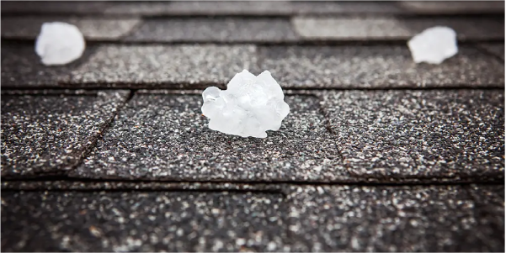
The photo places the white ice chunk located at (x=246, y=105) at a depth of 0.322 metres.
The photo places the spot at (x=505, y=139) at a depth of 0.319 metres.
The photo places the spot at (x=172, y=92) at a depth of 0.381 metres.
